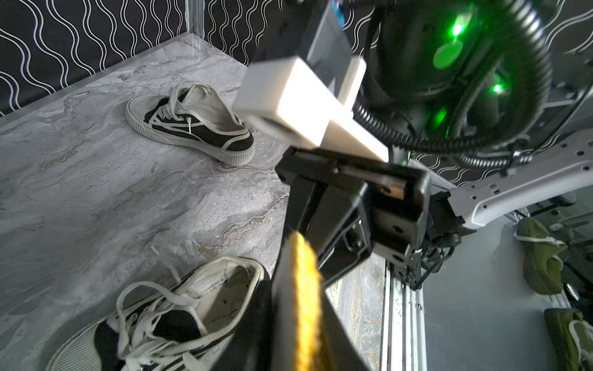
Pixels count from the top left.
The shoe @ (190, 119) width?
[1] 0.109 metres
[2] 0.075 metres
1
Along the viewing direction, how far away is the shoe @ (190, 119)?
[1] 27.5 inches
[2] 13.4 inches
2
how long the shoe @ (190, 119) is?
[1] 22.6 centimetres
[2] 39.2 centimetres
1
